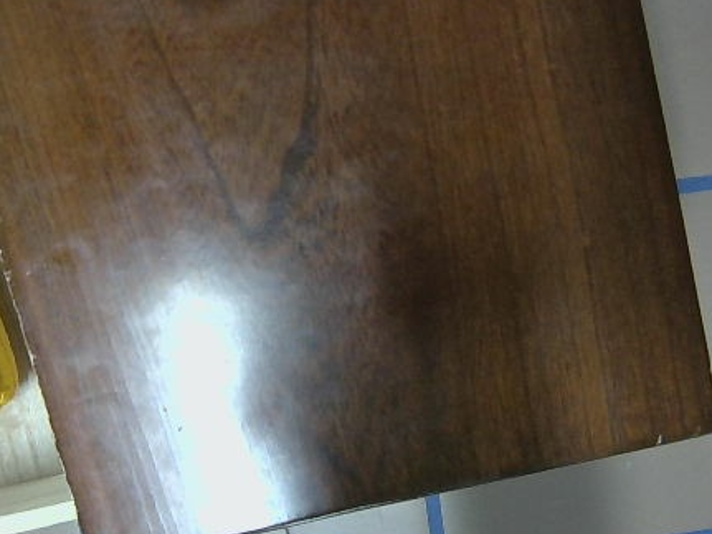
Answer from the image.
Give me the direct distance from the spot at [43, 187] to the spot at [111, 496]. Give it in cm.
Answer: My estimate is 11.9 cm.
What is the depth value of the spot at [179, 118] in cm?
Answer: I'd estimate 28.6 cm.
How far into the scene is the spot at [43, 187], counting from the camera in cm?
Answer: Somewhere near 29.0 cm.
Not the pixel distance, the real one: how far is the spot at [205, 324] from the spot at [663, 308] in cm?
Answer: They're about 17.1 cm apart.
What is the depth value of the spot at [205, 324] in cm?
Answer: 28.9 cm.
